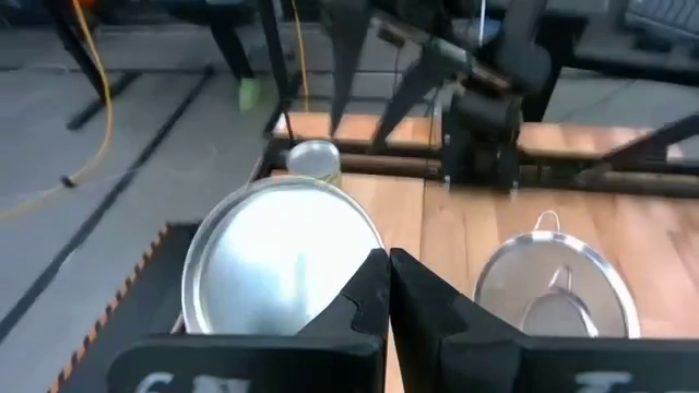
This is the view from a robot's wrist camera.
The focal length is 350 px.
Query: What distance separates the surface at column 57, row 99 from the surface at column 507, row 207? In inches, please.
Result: It's about 131.0 in.
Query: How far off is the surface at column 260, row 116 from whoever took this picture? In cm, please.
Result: About 233.1 cm.
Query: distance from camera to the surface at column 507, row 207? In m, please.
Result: The camera is 0.551 m from the surface at column 507, row 207.
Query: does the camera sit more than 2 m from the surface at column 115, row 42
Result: yes
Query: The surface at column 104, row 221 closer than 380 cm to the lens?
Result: yes
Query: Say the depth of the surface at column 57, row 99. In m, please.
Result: Approximately 2.641 m.
